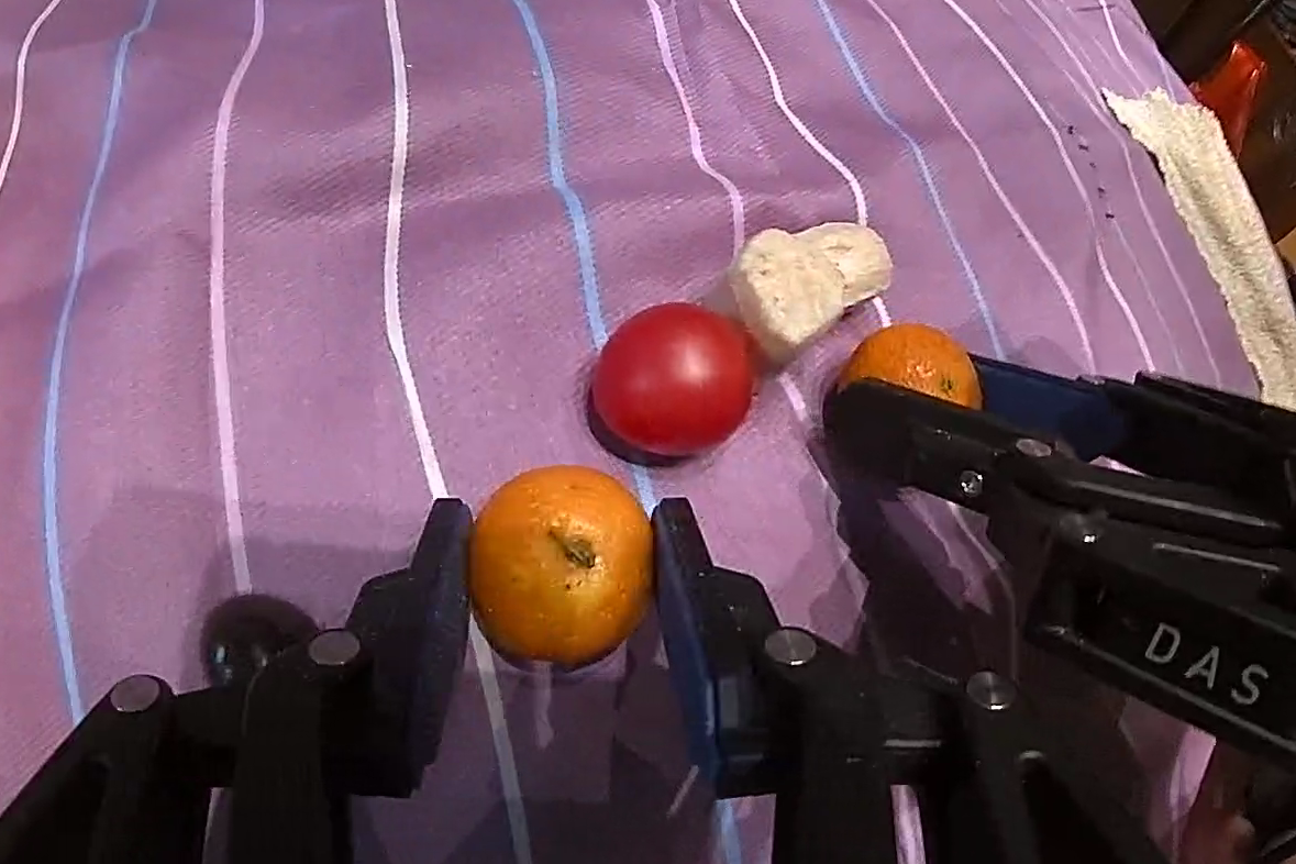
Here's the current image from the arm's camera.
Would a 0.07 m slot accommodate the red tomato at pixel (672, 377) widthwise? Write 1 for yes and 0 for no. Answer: 1
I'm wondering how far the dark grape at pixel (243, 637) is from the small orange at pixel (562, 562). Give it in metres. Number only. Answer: 0.056
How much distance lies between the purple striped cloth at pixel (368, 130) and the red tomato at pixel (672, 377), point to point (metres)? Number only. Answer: 0.099
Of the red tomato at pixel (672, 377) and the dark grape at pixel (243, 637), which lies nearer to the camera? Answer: dark grape
